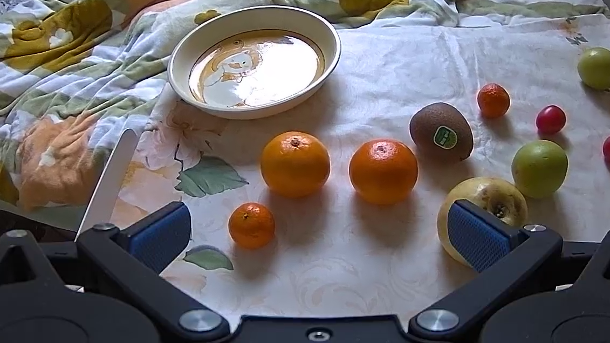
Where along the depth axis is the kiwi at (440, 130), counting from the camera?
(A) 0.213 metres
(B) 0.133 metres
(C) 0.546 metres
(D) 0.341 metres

(D)

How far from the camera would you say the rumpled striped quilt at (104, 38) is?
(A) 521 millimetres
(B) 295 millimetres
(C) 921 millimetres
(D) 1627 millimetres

(C)

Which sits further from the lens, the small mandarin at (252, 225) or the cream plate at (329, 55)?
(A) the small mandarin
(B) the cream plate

(B)

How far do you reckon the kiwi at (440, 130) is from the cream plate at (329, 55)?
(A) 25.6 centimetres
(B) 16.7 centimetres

(B)

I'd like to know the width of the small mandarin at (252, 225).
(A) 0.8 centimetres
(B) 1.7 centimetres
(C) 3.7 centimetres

(C)

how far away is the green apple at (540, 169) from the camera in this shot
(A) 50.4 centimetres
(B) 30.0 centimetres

(B)

